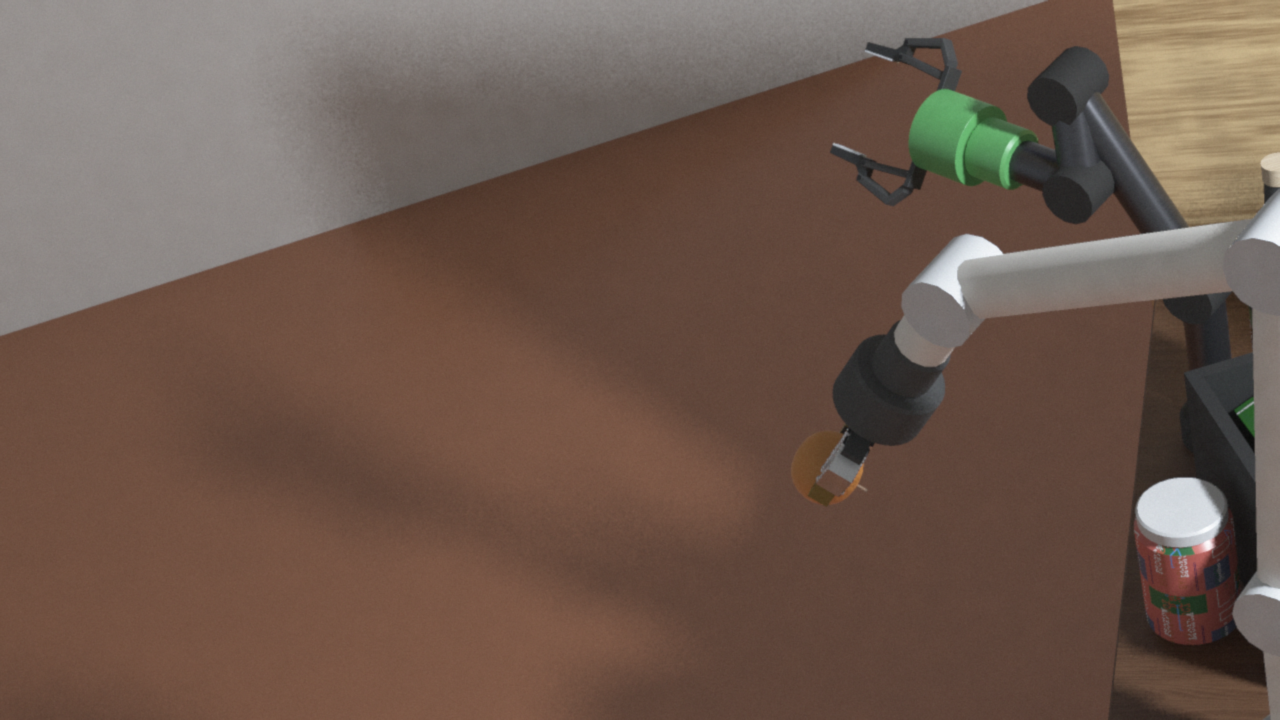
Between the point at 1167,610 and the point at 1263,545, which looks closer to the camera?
the point at 1263,545

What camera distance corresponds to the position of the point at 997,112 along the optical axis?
2.194 meters

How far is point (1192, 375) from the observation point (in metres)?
2.067

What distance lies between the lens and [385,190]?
14.680 feet

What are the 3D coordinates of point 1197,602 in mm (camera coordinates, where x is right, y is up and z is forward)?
(481, -209, 2002)

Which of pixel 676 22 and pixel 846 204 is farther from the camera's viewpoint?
pixel 676 22

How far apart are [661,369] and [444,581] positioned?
0.561 meters

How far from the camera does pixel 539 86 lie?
4425mm

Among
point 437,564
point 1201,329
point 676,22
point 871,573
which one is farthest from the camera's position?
point 676,22

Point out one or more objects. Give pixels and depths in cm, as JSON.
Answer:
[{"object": "jar", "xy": [1187, 560], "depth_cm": 197.5}]

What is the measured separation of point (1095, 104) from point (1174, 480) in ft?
1.138

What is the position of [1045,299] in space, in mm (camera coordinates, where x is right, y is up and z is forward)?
(307, 46, 1756)

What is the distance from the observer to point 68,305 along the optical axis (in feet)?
14.641

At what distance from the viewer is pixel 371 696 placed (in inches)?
133.49

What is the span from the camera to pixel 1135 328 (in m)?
3.664

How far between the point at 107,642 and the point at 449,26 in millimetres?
1351

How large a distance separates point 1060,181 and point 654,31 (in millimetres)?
2388

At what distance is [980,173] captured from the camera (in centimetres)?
217.3
